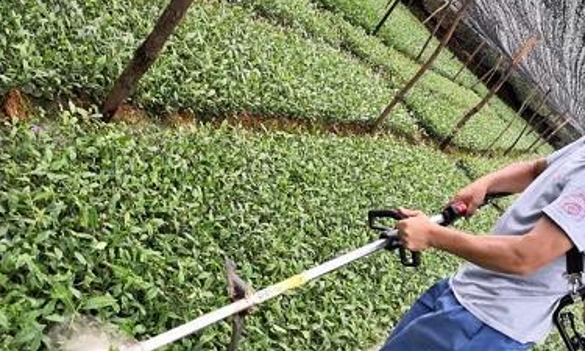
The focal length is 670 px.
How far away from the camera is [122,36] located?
5.07 meters

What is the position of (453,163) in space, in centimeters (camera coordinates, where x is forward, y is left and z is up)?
(1104, -255, 19)

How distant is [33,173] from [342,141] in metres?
4.32

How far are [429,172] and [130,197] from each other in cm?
578

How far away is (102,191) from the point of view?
3670 mm

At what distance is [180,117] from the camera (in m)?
5.24

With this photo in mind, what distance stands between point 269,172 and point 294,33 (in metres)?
3.72

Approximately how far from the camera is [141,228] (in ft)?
11.9

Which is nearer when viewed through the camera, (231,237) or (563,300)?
(563,300)

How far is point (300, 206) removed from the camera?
528 cm

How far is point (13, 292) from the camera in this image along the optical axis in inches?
106

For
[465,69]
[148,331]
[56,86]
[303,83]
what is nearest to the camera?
[148,331]

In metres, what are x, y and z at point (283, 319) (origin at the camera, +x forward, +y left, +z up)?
(4.13, 0.06, -0.89)

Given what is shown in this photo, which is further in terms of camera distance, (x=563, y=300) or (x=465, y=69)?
(x=465, y=69)

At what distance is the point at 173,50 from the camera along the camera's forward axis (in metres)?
5.54

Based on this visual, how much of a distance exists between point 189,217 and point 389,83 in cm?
755

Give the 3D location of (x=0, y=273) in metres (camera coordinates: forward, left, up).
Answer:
(2.74, 1.24, -0.42)

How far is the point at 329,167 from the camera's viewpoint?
248 inches

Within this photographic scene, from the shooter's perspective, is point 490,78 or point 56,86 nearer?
point 56,86

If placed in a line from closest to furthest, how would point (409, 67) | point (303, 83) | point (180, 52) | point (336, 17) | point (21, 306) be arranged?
point (21, 306) < point (180, 52) < point (303, 83) < point (336, 17) < point (409, 67)

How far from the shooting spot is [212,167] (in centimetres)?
472

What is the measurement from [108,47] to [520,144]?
1662 cm

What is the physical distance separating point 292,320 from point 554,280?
185cm
